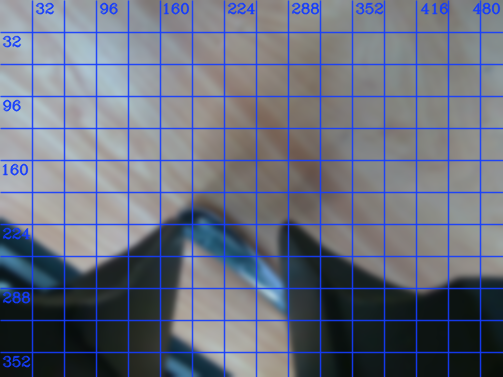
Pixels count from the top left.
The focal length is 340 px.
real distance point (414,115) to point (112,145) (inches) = 5
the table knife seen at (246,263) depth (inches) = 6
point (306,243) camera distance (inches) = 4
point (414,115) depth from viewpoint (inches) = 5
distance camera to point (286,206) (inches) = 6
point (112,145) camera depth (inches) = 6
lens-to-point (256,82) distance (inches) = 5
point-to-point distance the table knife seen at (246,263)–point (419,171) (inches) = 3
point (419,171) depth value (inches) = 6
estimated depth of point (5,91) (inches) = 5
